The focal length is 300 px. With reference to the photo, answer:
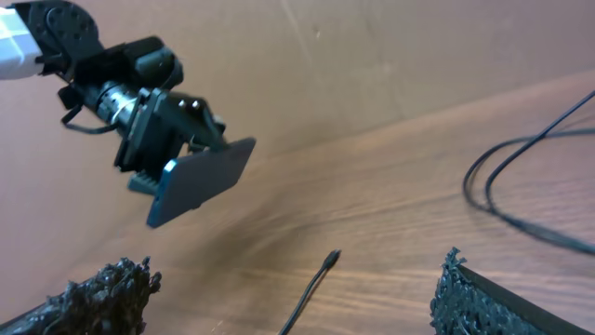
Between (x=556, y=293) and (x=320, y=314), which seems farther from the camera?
(x=320, y=314)

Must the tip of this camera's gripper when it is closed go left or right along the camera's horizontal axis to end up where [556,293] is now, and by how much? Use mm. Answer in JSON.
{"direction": "right", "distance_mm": 198}

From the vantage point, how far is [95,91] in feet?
1.142

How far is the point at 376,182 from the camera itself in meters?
0.469

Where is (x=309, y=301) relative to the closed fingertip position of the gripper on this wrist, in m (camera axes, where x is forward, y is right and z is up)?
(0.241, 0.016, -0.116)

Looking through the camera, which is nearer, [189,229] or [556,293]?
[556,293]

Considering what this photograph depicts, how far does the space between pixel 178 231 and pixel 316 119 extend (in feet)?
1.359

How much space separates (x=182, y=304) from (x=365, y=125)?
1.599 feet

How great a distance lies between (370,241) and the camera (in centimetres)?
36.9

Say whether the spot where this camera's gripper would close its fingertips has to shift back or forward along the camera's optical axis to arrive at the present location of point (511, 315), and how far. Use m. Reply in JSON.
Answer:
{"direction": "back", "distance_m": 0.031}

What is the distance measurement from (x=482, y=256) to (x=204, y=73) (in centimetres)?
72.4

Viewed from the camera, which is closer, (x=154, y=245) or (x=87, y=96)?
(x=87, y=96)

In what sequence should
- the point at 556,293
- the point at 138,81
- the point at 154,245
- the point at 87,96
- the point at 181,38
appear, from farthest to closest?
1. the point at 181,38
2. the point at 154,245
3. the point at 138,81
4. the point at 87,96
5. the point at 556,293

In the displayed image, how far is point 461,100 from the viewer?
550 mm

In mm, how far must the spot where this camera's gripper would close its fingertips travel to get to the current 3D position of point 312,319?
253

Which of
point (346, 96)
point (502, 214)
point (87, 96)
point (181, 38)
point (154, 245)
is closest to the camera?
point (502, 214)

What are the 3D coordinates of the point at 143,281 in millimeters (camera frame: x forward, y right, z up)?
(94, -47, -36)

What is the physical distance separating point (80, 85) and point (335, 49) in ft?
1.444

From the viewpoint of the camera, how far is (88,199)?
2.975 ft

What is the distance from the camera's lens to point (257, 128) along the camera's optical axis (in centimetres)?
79.9

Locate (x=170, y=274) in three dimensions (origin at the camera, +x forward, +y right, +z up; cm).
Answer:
(54.4, -22.5, -19.5)

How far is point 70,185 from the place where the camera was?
0.870 meters

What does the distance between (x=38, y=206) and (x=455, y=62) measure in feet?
3.435

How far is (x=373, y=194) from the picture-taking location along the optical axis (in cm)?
44.8

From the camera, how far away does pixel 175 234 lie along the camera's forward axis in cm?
69.3

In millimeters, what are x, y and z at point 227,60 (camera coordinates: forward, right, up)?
(727, -163, 256)

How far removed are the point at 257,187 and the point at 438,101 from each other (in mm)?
412
